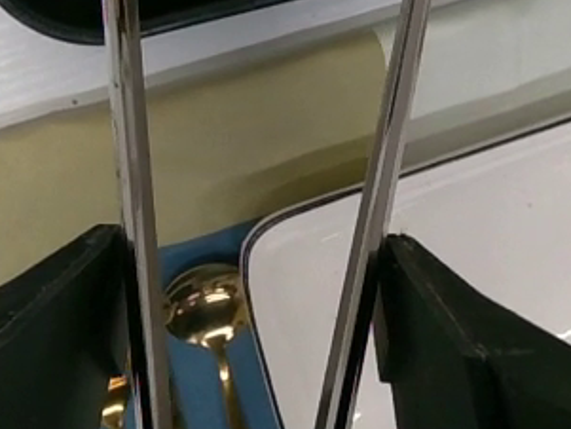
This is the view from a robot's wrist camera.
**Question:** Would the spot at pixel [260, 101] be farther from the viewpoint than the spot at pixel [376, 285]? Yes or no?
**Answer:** yes

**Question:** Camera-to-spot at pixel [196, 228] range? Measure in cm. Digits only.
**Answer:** 28.5

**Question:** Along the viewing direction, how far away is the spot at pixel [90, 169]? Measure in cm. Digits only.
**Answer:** 26.2

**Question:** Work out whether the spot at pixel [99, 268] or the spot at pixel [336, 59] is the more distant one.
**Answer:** spot at pixel [336, 59]

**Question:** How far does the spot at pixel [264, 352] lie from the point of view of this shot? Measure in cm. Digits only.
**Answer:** 29.4

